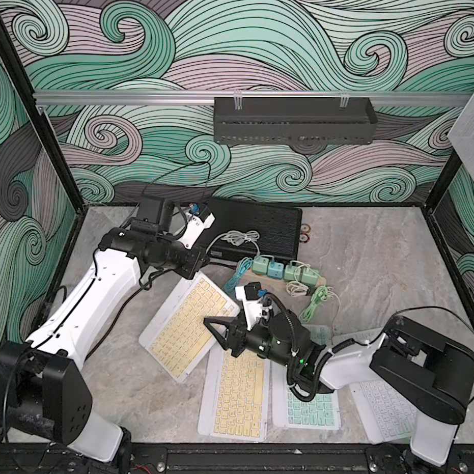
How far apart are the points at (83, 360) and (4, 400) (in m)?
0.094
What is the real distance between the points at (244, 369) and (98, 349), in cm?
36.4
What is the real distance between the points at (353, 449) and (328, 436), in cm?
5.5
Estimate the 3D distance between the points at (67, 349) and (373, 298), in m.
0.814
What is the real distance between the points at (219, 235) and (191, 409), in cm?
39.5
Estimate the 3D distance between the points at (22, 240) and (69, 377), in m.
0.675
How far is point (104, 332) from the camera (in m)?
0.948
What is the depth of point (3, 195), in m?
0.888
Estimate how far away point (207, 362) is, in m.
0.891
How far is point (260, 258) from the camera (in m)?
0.987
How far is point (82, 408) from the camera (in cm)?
46.7
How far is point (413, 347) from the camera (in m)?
0.540
